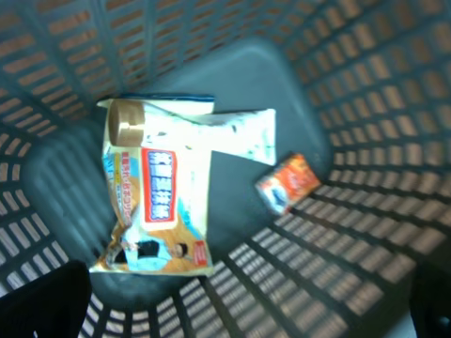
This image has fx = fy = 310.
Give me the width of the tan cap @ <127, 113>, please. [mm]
Approximately 38 mm.
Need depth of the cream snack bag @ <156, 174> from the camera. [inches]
That's 13.3 in.
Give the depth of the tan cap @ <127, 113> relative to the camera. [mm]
Around 304 mm.
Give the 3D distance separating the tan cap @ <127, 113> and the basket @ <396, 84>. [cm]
I'd say 27.5 cm.
